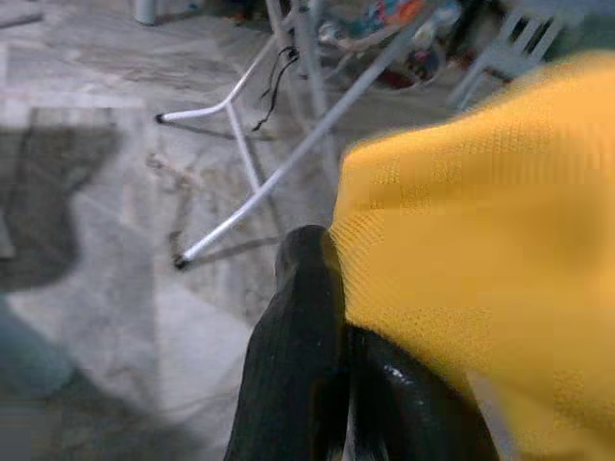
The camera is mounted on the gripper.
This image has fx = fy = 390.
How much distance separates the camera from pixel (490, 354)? 59 mm
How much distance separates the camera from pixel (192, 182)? 1022 mm
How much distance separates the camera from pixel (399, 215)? 79 mm
